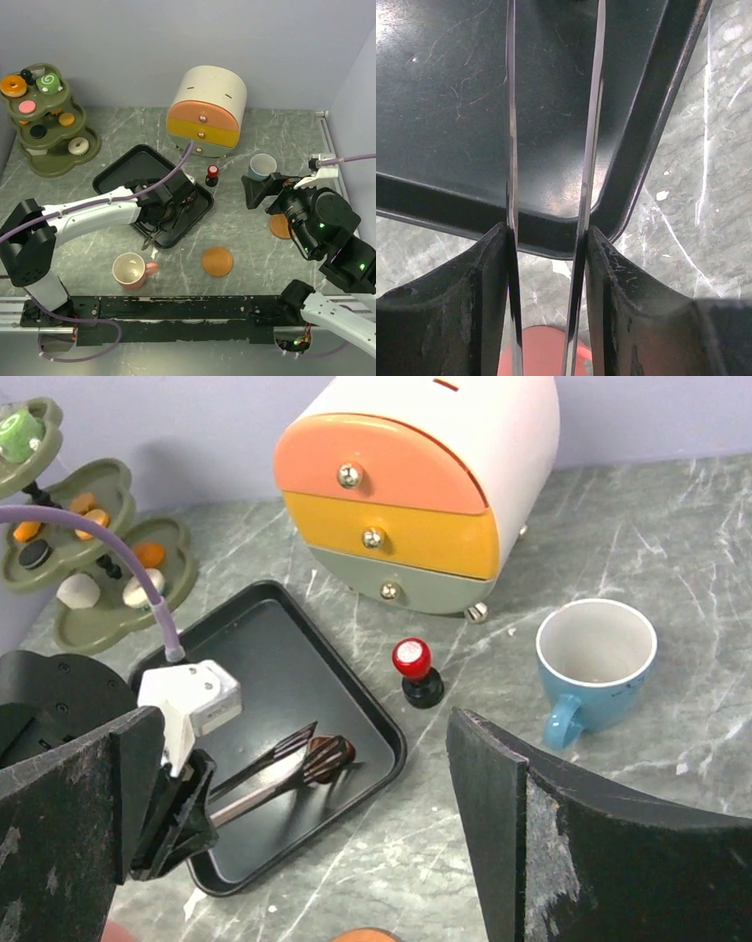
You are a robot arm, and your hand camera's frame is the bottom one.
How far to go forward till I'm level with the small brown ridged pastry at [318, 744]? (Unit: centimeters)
approx. 17.8 centimeters
